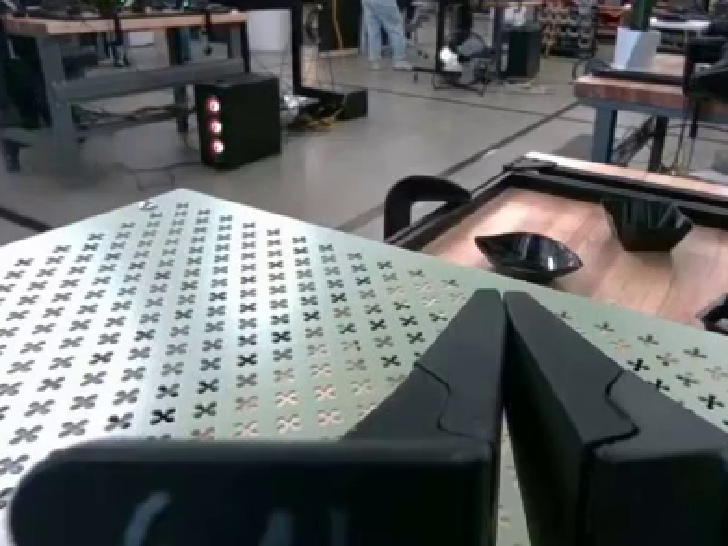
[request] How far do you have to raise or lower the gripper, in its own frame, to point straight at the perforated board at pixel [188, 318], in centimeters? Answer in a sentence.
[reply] For the arm to point straight at the perforated board at pixel [188, 318], its up/down shift in the gripper's frame is 5.1 cm down.
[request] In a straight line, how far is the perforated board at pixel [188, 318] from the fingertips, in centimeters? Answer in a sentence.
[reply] From the end effector fingertips to the perforated board at pixel [188, 318] it is 14.8 cm.
